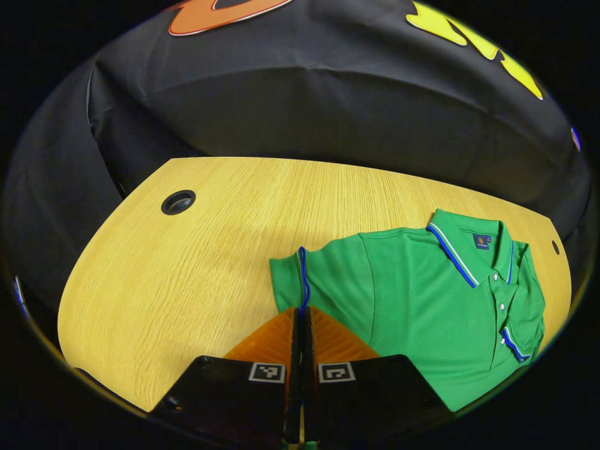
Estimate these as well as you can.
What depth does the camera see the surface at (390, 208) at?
about 9.3 inches
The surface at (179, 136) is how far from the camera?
about 11.9 inches
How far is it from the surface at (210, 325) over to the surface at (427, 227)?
about 9.8 inches
